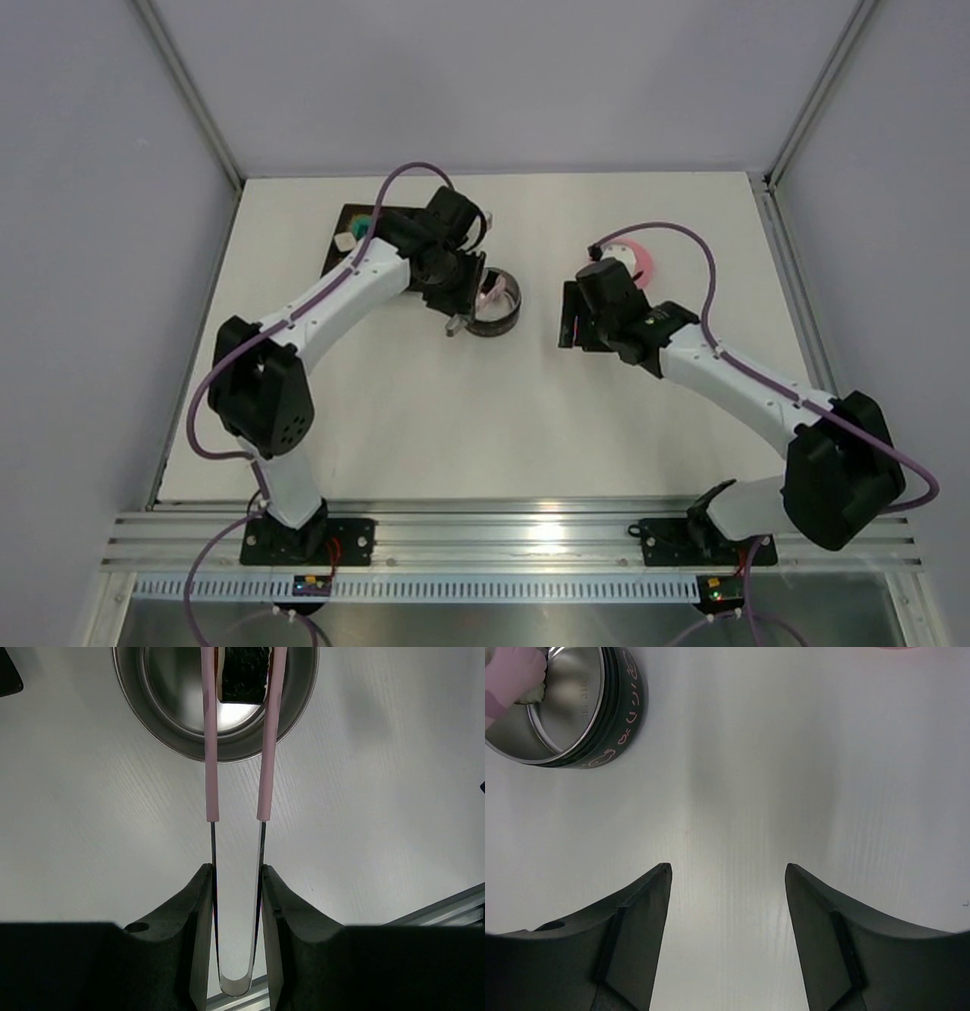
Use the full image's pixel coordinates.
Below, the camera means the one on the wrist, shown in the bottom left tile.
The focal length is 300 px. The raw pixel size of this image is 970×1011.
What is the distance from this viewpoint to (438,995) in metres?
0.03

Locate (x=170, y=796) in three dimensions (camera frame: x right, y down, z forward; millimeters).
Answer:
(-64, -31, 260)

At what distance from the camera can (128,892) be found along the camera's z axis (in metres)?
0.29

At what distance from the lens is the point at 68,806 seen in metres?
0.25

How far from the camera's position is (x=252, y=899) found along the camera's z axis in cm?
32.6

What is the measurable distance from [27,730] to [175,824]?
0.433 feet

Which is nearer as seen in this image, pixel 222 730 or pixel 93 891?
pixel 222 730

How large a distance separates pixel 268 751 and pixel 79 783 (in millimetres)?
184

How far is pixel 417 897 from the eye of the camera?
0.37 meters

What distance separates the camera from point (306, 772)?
27.1 cm

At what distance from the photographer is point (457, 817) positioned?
32.4 cm

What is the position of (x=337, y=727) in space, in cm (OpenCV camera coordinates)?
(8.2, -9.1, 25.8)

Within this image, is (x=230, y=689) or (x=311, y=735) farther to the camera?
(x=311, y=735)

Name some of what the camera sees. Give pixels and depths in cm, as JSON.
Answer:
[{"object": "tin", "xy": [174, 719], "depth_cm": 23.3}]

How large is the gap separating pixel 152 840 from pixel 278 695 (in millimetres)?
195

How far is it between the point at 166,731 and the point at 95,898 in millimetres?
186

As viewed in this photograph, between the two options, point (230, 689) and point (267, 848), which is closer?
point (230, 689)

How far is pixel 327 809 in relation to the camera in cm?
29.2
